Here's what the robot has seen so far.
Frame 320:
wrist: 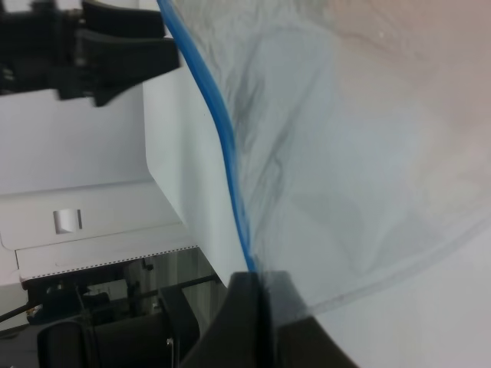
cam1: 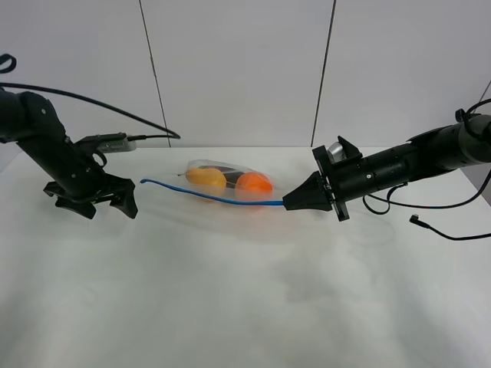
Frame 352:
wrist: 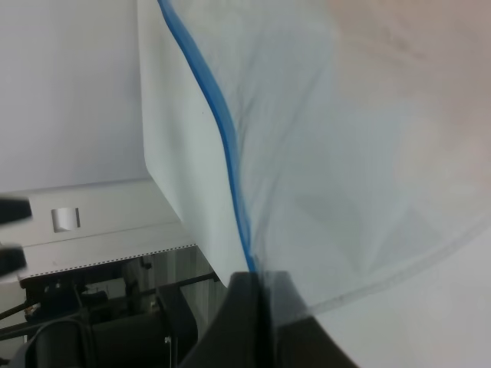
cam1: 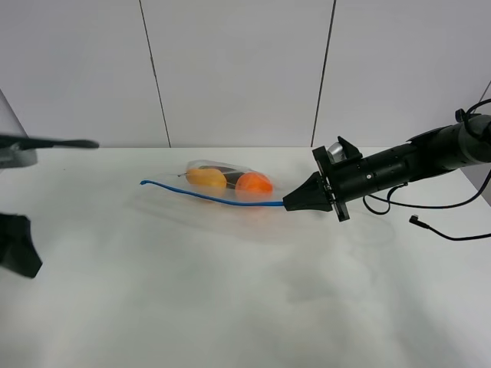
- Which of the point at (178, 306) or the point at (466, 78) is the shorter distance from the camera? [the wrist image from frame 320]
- the point at (466, 78)
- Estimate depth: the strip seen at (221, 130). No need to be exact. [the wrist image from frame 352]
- 46 centimeters
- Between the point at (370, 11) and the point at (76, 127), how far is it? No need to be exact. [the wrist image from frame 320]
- 70 centimeters
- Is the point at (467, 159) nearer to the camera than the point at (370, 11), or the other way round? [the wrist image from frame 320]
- the point at (467, 159)
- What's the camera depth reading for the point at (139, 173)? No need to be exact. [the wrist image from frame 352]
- 96 centimeters
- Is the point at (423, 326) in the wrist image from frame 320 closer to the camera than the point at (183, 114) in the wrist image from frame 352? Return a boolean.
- true
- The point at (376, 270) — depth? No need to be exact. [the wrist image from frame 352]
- 28 centimeters
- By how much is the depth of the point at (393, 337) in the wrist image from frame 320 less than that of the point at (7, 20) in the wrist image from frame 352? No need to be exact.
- 42 centimeters
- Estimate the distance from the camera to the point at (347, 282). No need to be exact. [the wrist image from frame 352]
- 31 centimeters
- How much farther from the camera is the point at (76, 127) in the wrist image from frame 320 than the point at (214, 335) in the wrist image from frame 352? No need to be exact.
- 76 centimeters
